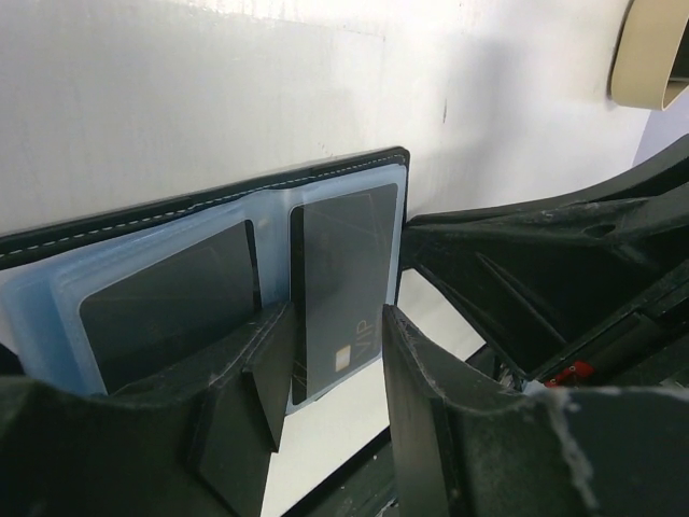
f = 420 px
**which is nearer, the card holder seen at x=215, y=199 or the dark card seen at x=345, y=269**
That would be the card holder.

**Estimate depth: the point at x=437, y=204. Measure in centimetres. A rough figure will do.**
Close to 22 centimetres.

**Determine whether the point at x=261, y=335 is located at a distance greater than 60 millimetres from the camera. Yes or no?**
Yes.

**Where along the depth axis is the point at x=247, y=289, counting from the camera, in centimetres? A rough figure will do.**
I'd estimate 13 centimetres.

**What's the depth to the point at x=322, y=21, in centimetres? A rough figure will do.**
About 13 centimetres from the camera.

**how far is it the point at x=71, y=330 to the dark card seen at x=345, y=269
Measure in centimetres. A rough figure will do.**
approx 9 centimetres

